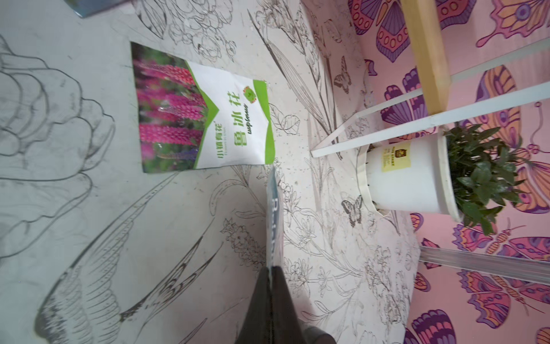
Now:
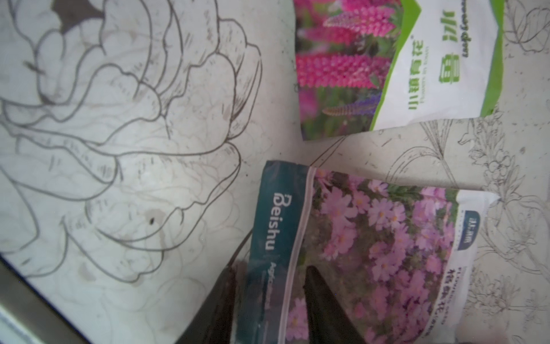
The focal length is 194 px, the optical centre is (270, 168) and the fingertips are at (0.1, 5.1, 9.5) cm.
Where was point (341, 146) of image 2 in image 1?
[176, 178]
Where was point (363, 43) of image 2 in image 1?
[183, 122]
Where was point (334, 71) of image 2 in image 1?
[165, 134]
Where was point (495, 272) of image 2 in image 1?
[294, 257]
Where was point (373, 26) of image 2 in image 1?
[189, 114]
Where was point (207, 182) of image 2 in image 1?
[57, 200]
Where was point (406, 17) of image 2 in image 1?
[210, 112]
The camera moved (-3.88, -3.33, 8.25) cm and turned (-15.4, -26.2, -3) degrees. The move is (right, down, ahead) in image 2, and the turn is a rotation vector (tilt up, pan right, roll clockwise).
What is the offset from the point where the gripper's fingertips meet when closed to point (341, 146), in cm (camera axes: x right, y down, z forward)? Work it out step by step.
Match in image 1: (176, 178)
Lens distortion: small
With the camera's turn undone = (176, 178) rotated by (15.4, 26.2, 3) degrees = (272, 124)
Disparity in x = 272 - 341 = -69 px
Pixels from centre = 272 - 270 = 2 px
Depth = (focal length * move right - pixels from centre * move ahead) / disparity = (194 * (-3.88) - 2 * 8.25) / (-69) = (-752.72 - 16.5) / (-69) = -769.22 / (-69) = 11.1 cm
Right of the camera = (x - centre x) * depth / focal length = (341 - 270) * 11.1 / 194 = 4.1 cm
Down from the camera = (y - centre y) * depth / focal length = (146 - 168) * 11.1 / 194 = -1.3 cm
Offset = (right, down, depth) - fingertips = (4.1, -1.3, 11.1) - (0.1, 5.1, 9.5) = (4.0, -6.4, 1.6) cm
Between the fingers? no
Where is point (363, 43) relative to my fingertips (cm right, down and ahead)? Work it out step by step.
Match in image 1: (183, 122)
Lens distortion: small
With the camera's turn undone = (183, 122) rotated by (15.4, 26.2, 3) degrees = (278, 66)
Disparity in x = 278 - 363 = -85 px
Pixels from centre = 278 - 270 = 8 px
Depth = (focal length * move right - pixels from centre * move ahead) / disparity = (194 * (-3.88) - 8 * 8.25) / (-85) = (-752.72 - 66) / (-85) = -818.72 / (-85) = 9.6 cm
Right of the camera ≈ 4.7 cm
Down from the camera ≈ -5.8 cm
Offset = (right, down, depth) - fingertips = (4.7, -5.8, 9.6) - (0.1, 5.1, 9.5) = (4.6, -10.9, 0.1) cm
Between the fingers? no
